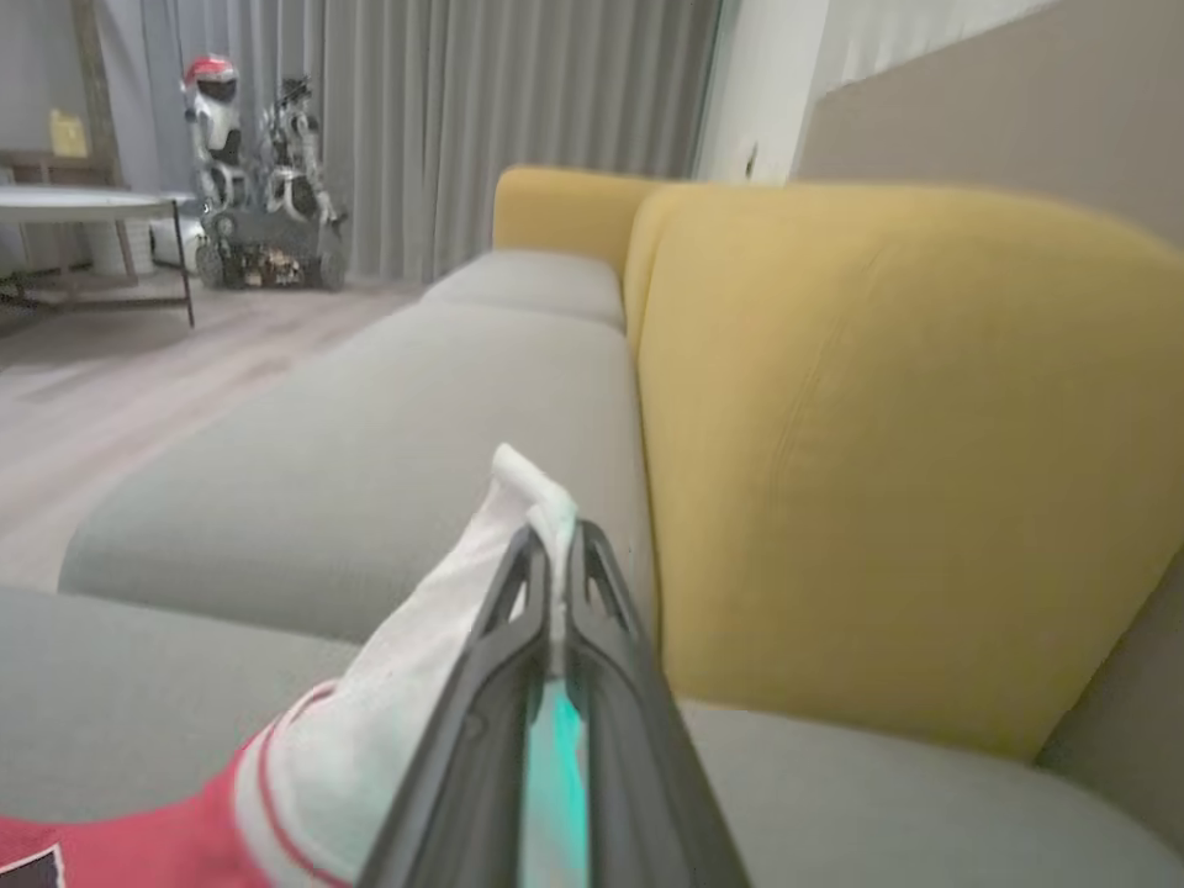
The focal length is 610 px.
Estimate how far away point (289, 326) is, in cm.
245.6
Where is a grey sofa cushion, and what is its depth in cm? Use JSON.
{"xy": [289, 519], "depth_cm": 55.7}
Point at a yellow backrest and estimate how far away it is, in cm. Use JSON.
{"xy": [941, 361], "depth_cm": 34.9}
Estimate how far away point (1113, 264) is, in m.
0.334
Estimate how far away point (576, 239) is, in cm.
260.8
